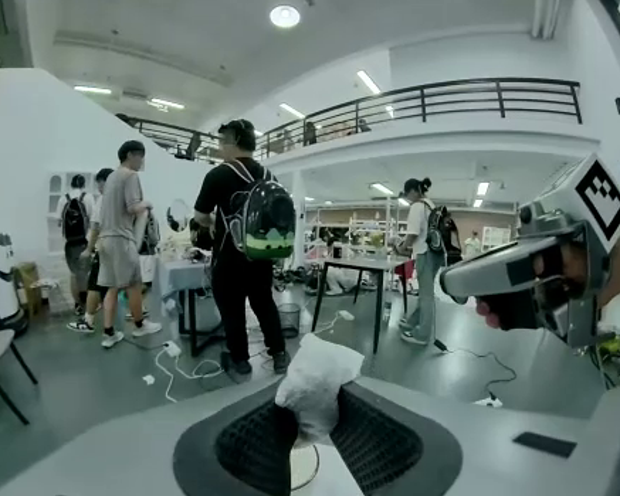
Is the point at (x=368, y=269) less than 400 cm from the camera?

Yep

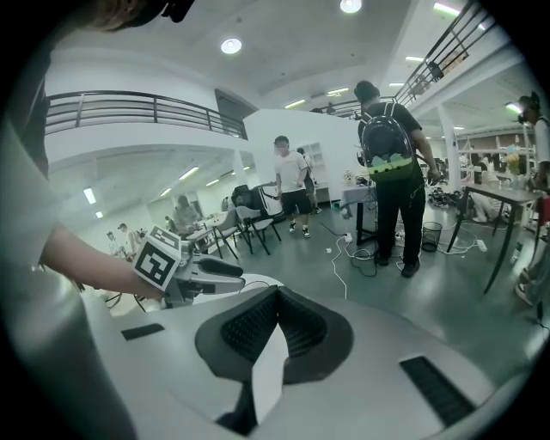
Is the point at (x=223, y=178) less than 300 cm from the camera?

Nope

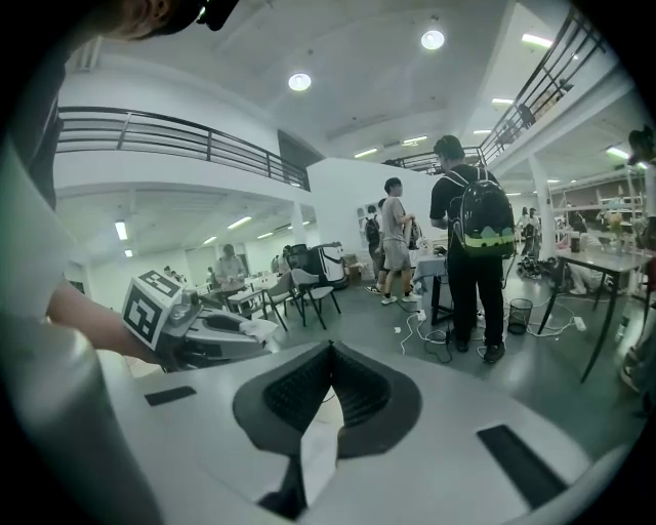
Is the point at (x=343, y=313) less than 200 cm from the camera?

Nope

